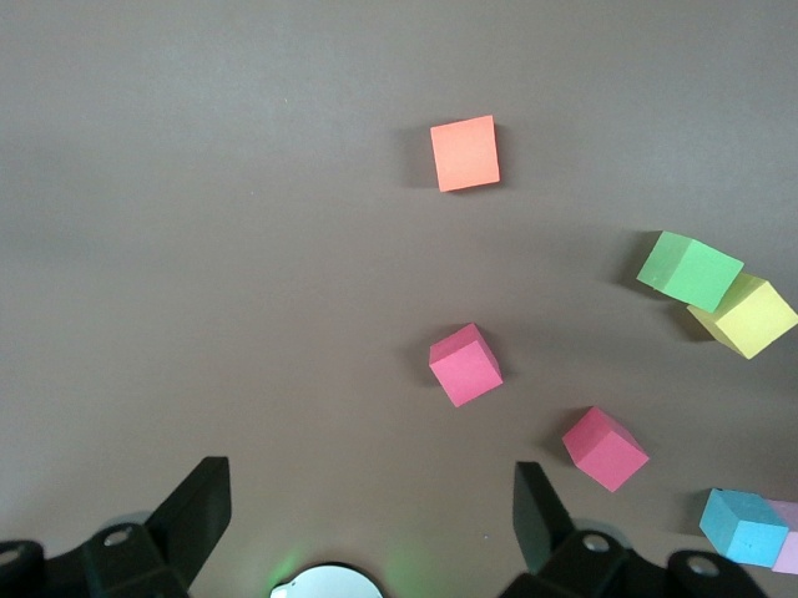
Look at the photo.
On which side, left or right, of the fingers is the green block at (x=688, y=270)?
Right

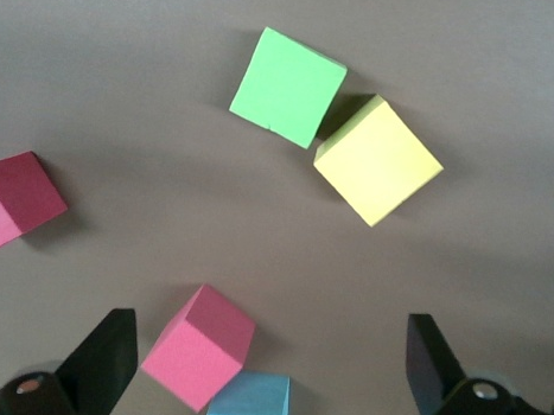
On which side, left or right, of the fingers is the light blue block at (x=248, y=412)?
Left

